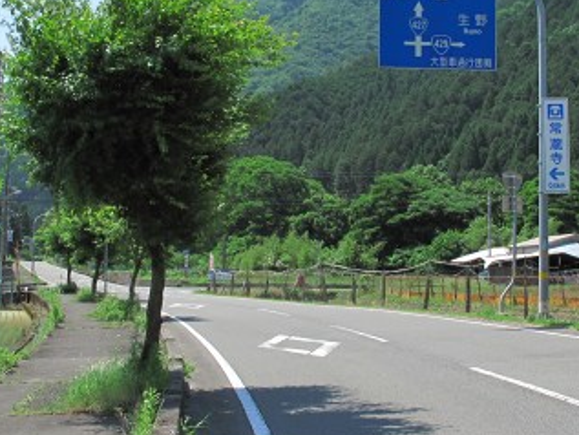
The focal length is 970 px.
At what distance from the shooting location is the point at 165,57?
10.4m

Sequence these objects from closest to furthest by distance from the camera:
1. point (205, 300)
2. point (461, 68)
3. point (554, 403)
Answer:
point (554, 403) < point (461, 68) < point (205, 300)

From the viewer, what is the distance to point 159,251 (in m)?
11.9

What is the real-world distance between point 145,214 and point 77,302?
124 feet

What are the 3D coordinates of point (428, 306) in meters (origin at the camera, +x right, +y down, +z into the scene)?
(4.63, 2.94, 32.06)

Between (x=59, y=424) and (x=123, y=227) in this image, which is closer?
(x=59, y=424)

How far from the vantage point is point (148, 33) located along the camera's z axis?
1041 cm

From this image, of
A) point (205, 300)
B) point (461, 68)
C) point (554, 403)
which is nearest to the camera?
point (554, 403)

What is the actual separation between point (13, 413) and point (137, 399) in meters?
1.46

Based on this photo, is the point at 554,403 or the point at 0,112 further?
the point at 0,112

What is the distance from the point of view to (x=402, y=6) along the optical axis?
18860 millimetres

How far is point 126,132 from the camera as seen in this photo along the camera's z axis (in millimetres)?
10515

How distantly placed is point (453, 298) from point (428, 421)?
29.6m

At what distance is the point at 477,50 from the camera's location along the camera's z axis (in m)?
19.0

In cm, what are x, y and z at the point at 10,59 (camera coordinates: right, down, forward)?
(-301, -172, 1063)

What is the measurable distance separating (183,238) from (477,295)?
92.0ft

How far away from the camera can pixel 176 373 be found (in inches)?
454

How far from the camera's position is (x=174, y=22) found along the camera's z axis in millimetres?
10581

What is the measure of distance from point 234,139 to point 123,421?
3519mm

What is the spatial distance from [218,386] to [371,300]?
30.2m

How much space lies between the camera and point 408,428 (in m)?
8.56

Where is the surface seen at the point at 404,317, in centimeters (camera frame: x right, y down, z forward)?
(319, 275, 2673)

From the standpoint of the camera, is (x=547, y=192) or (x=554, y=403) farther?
(x=547, y=192)
